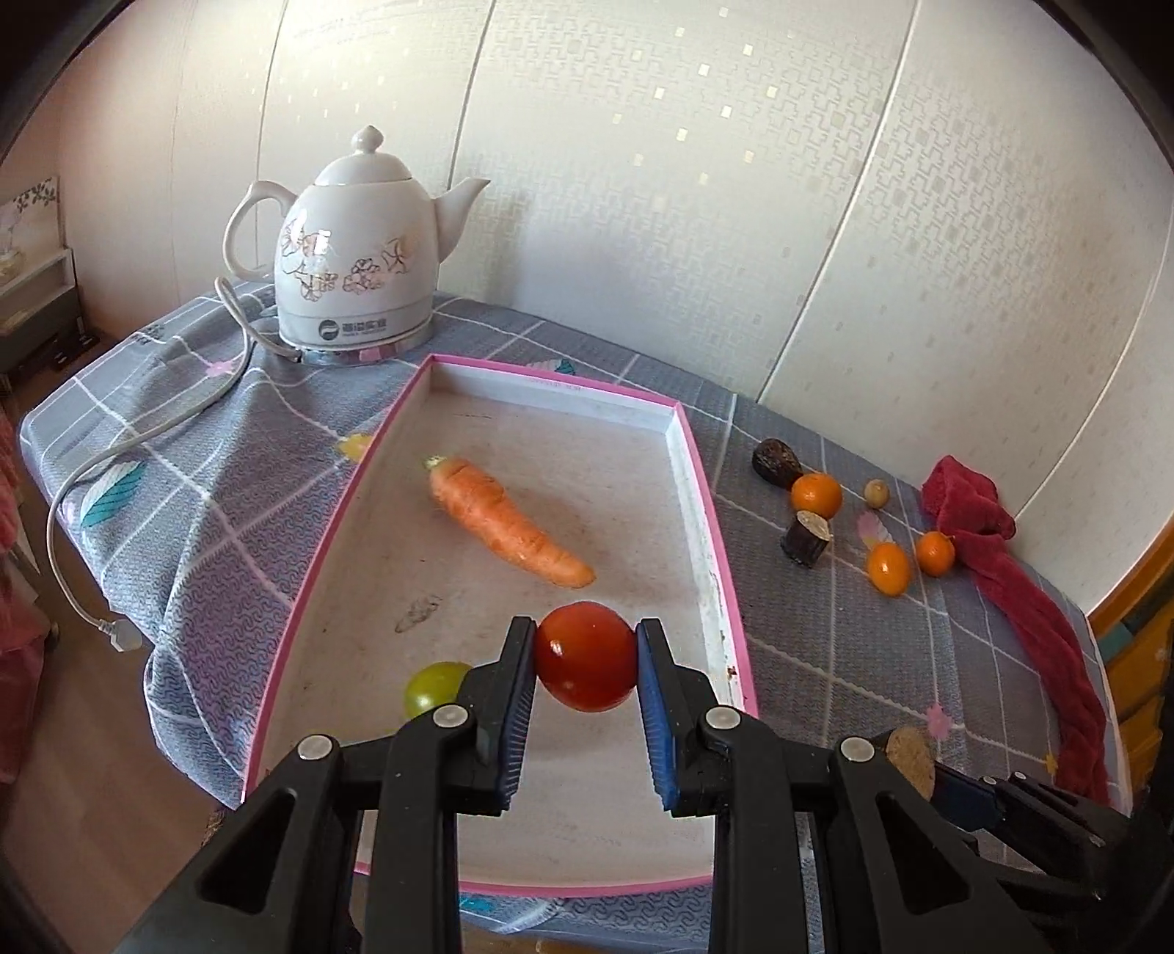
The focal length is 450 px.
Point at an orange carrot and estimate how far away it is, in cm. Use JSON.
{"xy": [467, 492], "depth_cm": 21.4}
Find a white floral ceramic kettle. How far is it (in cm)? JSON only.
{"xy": [365, 243], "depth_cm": 25.9}
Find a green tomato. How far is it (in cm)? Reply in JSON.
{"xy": [434, 687], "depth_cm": 14.1}
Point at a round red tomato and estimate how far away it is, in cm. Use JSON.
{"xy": [585, 650], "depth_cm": 10.9}
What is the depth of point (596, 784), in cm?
15.5
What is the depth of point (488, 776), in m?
0.07
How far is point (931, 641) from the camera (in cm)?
25.3
